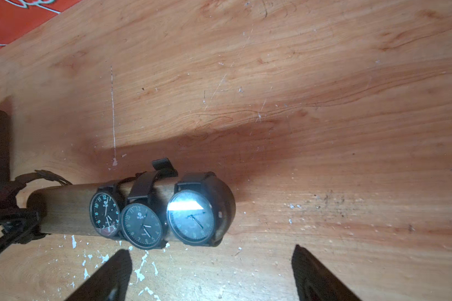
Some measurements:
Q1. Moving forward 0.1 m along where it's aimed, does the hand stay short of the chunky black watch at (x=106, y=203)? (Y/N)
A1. N

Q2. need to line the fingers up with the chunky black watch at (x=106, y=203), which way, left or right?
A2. Left, I think.

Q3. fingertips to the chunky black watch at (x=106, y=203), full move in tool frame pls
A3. The gripper should go 0.097 m left, 0.026 m down and 0.068 m forward.

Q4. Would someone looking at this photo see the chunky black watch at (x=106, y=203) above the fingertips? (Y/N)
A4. Y.

